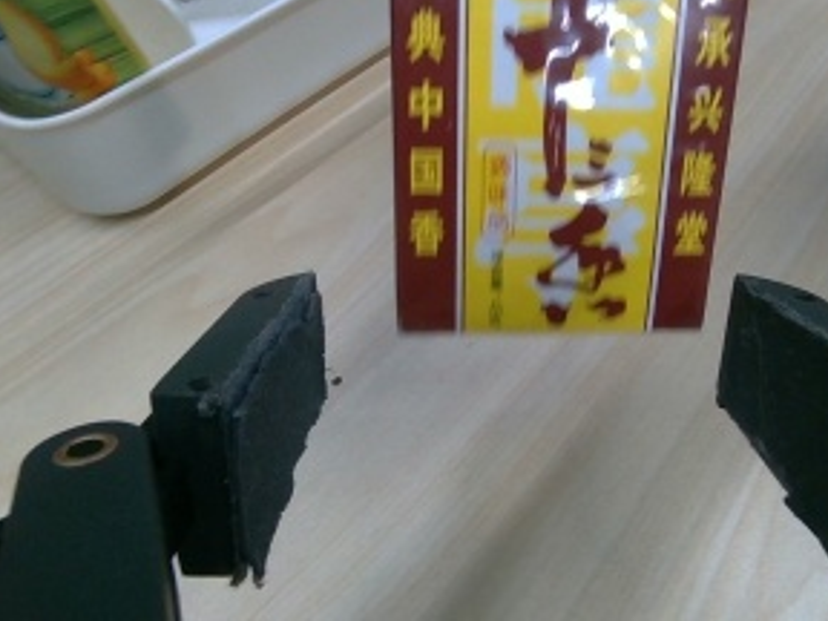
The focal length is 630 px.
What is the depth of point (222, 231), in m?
0.218
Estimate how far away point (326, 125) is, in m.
0.251
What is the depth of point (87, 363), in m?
0.187
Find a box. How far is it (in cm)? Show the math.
Position in the image: (567, 30)
Edge pixels: (395, 130), (728, 130)
Size in pixels = 728 - 395 = 333 px
Physical size ≈ 5.8 cm
Depth = focal length × physical size / size in pixels = 630 × 5.8 / 333 = 11.0 cm
